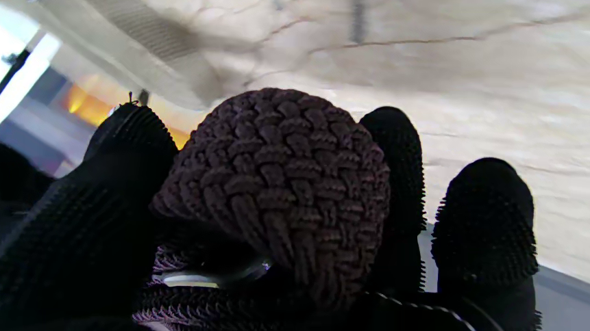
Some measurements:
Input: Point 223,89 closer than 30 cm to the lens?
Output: no
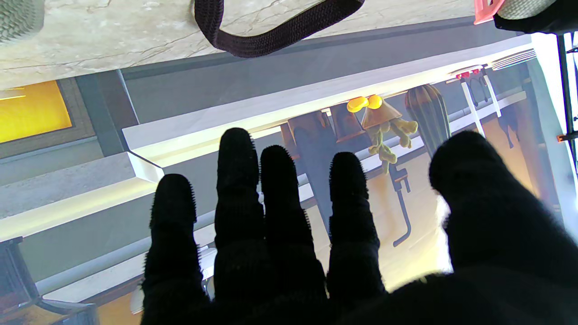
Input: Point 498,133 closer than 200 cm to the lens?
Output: yes
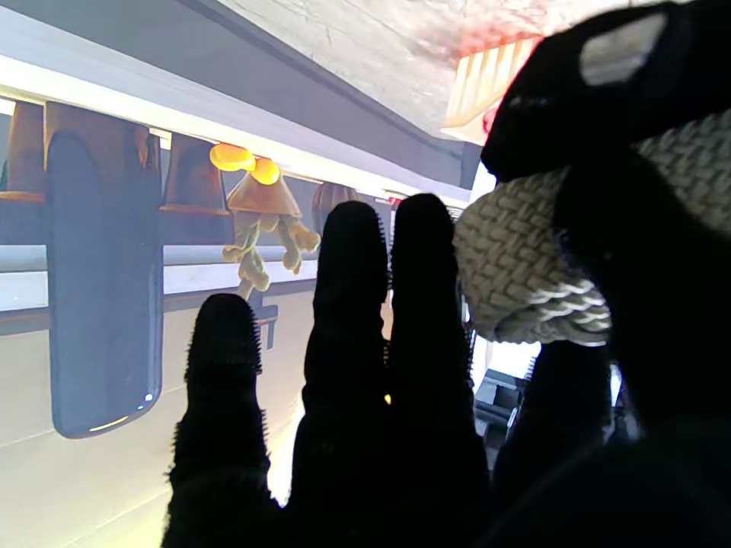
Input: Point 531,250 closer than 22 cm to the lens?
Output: yes
